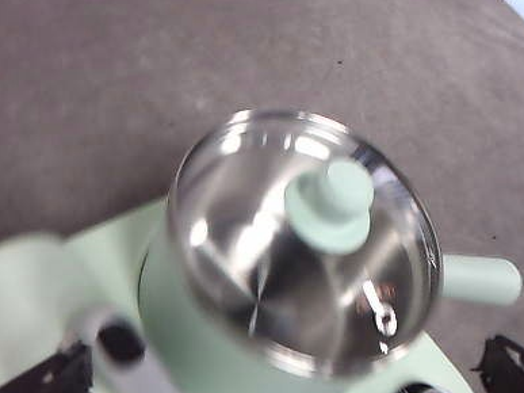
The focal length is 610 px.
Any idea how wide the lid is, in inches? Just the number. 6.0
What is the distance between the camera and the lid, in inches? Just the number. 12.2
